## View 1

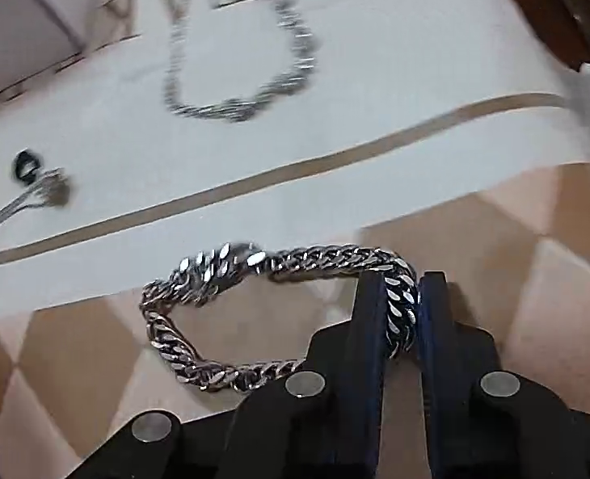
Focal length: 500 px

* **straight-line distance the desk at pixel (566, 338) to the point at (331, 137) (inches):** 3.5
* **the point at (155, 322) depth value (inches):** 5.9
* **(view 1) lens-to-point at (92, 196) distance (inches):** 6.6
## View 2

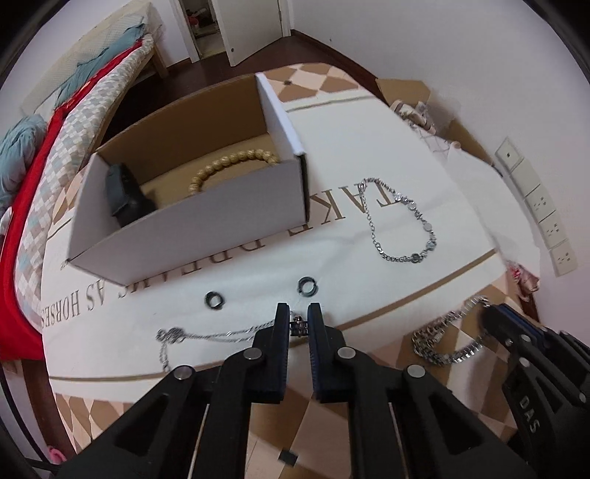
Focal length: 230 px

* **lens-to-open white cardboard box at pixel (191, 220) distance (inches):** 4.7
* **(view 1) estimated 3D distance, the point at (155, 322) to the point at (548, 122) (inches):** 5.3
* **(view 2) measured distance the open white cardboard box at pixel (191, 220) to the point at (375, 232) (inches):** 5.1
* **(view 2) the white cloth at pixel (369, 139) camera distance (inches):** 7.9
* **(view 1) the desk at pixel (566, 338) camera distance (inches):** 4.5
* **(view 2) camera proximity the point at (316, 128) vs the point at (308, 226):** point at (308, 226)
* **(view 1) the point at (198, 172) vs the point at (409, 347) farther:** point at (198, 172)
